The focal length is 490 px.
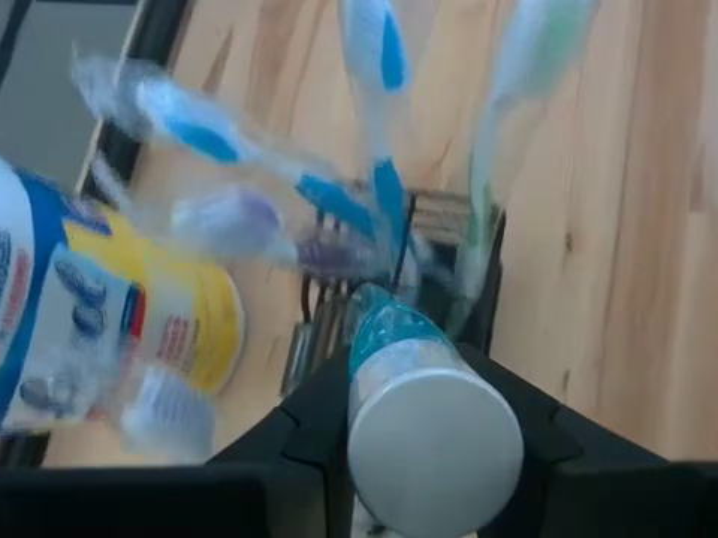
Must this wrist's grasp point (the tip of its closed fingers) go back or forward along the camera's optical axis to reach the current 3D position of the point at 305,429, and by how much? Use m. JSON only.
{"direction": "back", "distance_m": 0.042}

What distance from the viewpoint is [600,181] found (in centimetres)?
27.7

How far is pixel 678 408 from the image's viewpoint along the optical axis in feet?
0.796

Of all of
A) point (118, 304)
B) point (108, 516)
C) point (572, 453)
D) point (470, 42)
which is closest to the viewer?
point (108, 516)

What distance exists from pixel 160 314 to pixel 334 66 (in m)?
0.210

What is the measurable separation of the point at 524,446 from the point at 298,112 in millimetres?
304

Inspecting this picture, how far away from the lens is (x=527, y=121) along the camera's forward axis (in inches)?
11.59

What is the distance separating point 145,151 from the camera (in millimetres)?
354

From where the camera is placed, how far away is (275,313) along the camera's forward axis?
303 mm

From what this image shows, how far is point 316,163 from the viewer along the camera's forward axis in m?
0.321

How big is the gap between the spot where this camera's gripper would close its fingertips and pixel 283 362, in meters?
0.197

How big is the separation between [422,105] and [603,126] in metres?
0.109

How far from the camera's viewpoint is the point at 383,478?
0.064 meters

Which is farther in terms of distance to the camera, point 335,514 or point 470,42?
point 470,42

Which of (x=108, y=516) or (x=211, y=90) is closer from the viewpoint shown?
(x=108, y=516)

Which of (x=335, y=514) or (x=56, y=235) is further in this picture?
(x=56, y=235)

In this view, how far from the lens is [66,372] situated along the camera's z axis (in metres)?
0.174

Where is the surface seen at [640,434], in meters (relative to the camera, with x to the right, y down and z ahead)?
(0.144, 0.085, 0.244)

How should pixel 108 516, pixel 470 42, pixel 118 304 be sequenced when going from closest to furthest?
pixel 108 516 → pixel 118 304 → pixel 470 42

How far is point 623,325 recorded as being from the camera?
25.8cm

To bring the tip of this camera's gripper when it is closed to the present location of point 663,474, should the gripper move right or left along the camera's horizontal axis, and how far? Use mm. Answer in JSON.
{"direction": "right", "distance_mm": 16}

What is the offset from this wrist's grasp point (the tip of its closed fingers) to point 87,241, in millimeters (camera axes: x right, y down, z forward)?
(-111, -30, 69)

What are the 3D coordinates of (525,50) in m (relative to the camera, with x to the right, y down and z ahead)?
(0.039, -0.051, 0.113)

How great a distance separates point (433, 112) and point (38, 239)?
234mm

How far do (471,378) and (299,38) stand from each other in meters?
0.339

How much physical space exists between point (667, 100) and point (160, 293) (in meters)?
0.295

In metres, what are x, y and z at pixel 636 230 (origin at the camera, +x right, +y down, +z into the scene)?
(0.154, -0.021, 0.266)
